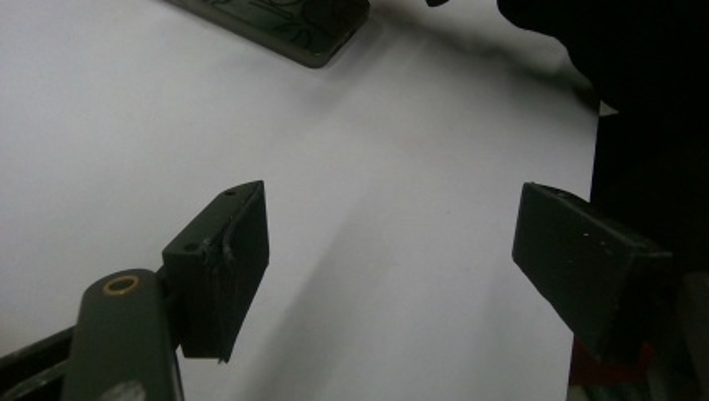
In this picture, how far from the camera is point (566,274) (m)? Approximately 0.081 m.
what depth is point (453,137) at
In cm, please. It's roughly 21.0 cm from the lens.
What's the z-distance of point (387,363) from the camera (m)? I'd estimate 0.136 m.
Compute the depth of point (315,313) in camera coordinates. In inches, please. Its depth is about 5.6 in.
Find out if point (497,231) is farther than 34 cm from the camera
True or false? False
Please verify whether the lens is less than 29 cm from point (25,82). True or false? True
